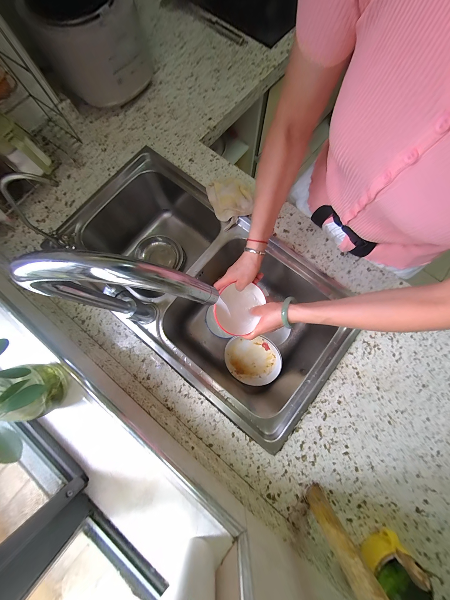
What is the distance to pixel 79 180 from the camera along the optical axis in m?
0.570

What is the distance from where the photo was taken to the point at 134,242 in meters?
0.712

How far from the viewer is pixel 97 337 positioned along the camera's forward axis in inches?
18.96

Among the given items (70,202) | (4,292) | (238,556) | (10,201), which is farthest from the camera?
(70,202)

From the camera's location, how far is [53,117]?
1.842 ft

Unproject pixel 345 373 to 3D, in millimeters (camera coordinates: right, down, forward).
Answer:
(273, 166, 464)

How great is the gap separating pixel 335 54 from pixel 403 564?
0.738 metres

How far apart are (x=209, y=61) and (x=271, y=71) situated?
19.9 centimetres

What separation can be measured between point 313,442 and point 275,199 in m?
0.504

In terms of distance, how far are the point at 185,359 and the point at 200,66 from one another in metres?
0.900

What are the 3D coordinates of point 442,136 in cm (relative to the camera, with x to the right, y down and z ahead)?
(18.4, -13.9, 17.4)

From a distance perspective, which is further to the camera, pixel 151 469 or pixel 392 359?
pixel 392 359

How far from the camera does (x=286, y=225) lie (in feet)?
1.767

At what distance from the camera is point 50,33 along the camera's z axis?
459 millimetres

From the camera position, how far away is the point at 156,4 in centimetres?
71.2

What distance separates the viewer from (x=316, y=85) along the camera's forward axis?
263 millimetres

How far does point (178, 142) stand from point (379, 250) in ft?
1.963

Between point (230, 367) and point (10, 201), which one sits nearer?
point (10, 201)

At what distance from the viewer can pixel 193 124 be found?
608mm

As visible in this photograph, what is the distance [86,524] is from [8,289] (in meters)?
0.461

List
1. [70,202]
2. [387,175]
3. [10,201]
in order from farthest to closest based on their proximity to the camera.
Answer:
[70,202], [10,201], [387,175]

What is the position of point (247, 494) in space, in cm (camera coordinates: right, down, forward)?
(4.2, 36.8, 38.9)
